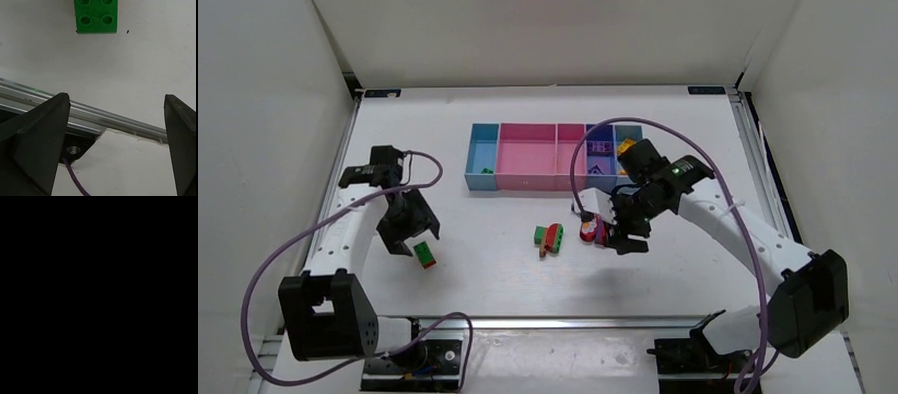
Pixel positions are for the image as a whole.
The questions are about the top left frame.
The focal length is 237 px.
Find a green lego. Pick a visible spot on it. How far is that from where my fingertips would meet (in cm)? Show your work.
Where the fingertips would meet: at (115, 99), depth ≈ 14.9 cm
Green lego: at (95, 5), depth ≈ 16.7 cm
Forward = object depth − fingertip depth = 16.7 − 14.9 = 1.8 cm
Right of the fingertips ≈ -1.5 cm
Down from the fingertips ≈ -6.4 cm
Straight-line distance = √(forward² + right² + down²) = √(1.8² + (-1.5)² + (-6.4)²) = 6.8 cm
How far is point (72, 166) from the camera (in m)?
0.409
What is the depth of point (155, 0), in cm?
21.3
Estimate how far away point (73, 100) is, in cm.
29.7
